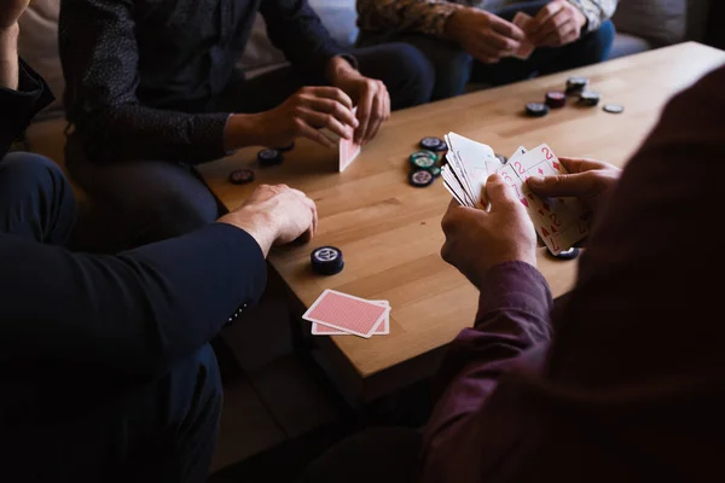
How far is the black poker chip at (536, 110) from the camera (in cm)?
178.5
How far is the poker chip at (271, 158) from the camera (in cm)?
159.0
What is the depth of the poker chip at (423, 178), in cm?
148.8
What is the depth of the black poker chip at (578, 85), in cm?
192.6
